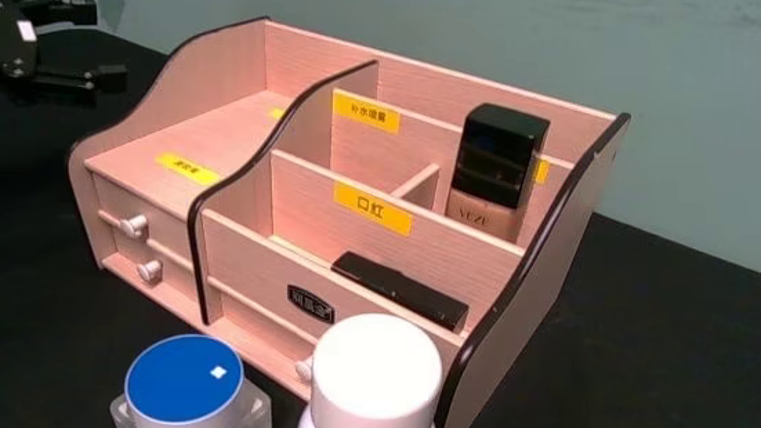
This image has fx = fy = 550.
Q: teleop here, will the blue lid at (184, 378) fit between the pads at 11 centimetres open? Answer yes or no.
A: Yes.
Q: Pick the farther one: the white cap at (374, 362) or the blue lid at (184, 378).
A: blue lid
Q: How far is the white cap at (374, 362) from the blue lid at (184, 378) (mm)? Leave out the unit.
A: 133
